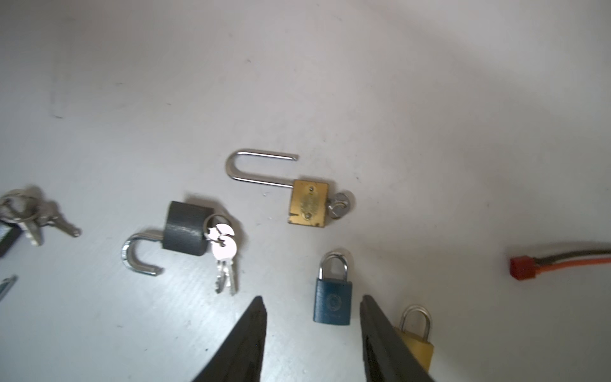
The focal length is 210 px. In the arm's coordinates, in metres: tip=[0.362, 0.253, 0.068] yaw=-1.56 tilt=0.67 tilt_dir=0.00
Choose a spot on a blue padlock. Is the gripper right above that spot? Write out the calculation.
Blue padlock: at (332, 302)
Spot straight below the gripper: (310, 279)
Offset right in the image ≈ 0.014 m
Offset up in the image ≈ -0.012 m
Image right, in the arm's axes = (cos(yaw), sin(yaw)) = (cos(-1.56), sin(-1.56)) = (0.011, -1.000)
Image up, in the arm's axes = (-sin(yaw), cos(yaw)) = (1.000, 0.011)
Move = offset right · image right + offset up · image up = 0.014 · (0.011, -1.000) + (-0.012) · (1.000, 0.011) = (-0.012, -0.014) m
New position = tip + move = (0.362, 0.253) + (-0.012, -0.014) = (0.350, 0.239) m
Length of the move = √((-0.012)² + (-0.014)²) = 0.018 m
Lined up (within 0.02 m)? 0.018 < 0.02, so yes
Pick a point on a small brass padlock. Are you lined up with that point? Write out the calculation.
Small brass padlock: at (414, 337)
Spot straight below the gripper: (310, 279)
Offset right in the image ≈ 0.067 m
Offset up in the image ≈ -0.032 m
Image right, in the arm's axes = (cos(yaw), sin(yaw)) = (cos(-1.56), sin(-1.56)) = (0.011, -1.000)
Image up, in the arm's axes = (-sin(yaw), cos(yaw)) = (1.000, 0.011)
Move = offset right · image right + offset up · image up = 0.067 · (0.011, -1.000) + (-0.032) · (1.000, 0.011) = (-0.031, -0.067) m
New position = tip + move = (0.362, 0.253) + (-0.031, -0.067) = (0.331, 0.186) m
Length of the move = √((-0.031)² + (-0.067)²) = 0.074 m
Lined up (within 0.02 m)? 0.074 ≥ 0.02, so no
